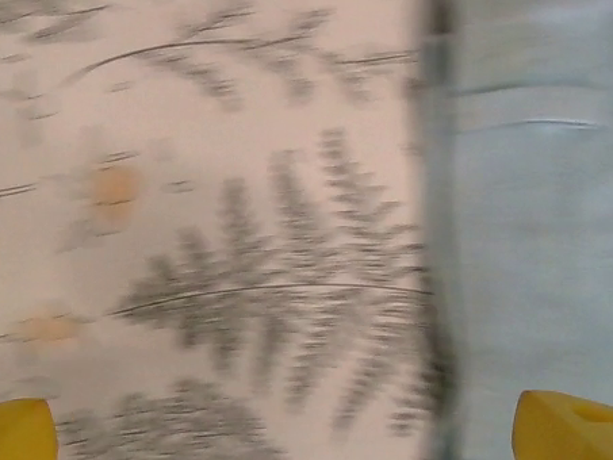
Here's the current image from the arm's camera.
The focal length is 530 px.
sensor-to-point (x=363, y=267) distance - 177 millimetres
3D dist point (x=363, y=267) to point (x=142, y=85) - 90 millimetres
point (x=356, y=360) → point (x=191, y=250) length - 65 millimetres
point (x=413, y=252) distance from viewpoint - 183 millimetres
